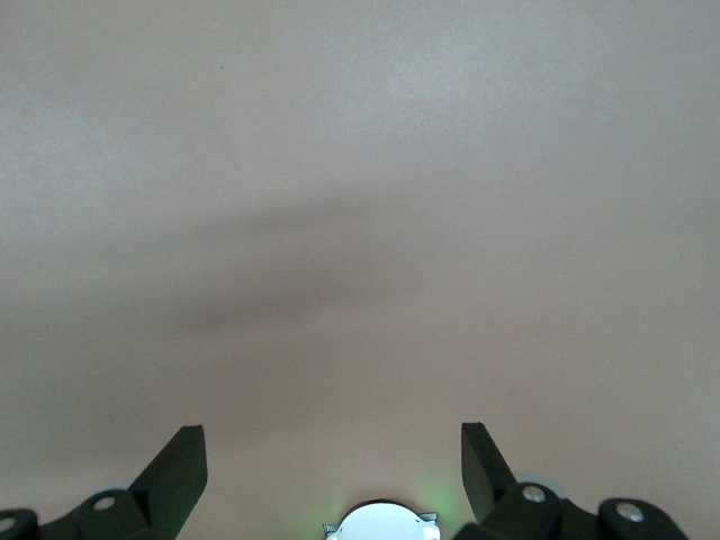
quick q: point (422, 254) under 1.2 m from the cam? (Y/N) Y
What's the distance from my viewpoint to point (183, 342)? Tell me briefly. I'd estimate 0.619 m.
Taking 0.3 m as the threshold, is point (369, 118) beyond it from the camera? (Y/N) Y
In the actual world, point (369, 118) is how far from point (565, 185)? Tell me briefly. roughly 0.261 m
